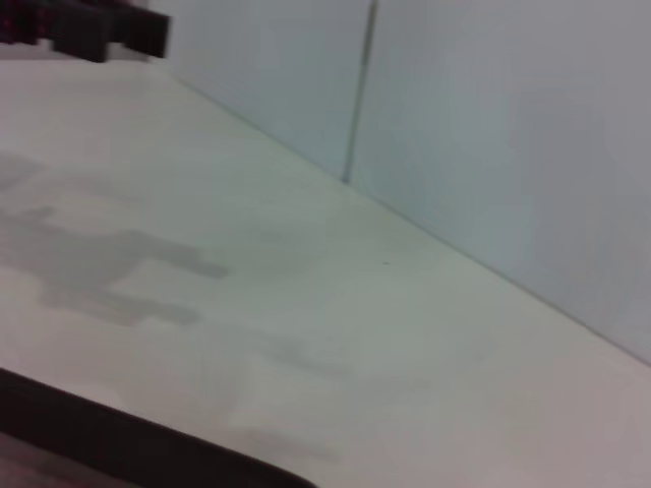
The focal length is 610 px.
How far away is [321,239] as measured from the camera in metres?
0.46

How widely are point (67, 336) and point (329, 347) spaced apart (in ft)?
0.47

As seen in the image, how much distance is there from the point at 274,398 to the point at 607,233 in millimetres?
229

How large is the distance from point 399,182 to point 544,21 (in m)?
0.17

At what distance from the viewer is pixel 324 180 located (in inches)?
21.74

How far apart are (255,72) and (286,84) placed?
4.9 centimetres

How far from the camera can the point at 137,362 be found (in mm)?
323

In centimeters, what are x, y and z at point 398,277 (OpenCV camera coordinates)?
(4.7, 2.2, 43.6)

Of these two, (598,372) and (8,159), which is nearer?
(598,372)

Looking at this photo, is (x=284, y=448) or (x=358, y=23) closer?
(x=284, y=448)

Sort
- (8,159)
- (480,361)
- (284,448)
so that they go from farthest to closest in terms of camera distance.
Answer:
(8,159) → (480,361) → (284,448)

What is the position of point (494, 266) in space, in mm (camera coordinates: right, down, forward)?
(120, 16, 456)

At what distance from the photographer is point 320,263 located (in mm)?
434

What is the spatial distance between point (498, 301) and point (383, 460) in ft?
0.58

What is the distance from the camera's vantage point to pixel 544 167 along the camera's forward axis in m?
0.41

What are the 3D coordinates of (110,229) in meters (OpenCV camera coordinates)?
(-0.154, -0.011, 0.428)

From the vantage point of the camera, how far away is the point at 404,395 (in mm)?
334

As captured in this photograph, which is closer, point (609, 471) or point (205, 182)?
point (609, 471)

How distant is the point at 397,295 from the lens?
41.6cm

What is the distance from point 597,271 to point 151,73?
22.35 inches

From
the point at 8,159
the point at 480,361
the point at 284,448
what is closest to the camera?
the point at 284,448

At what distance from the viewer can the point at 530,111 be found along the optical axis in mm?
403

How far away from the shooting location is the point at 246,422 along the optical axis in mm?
301
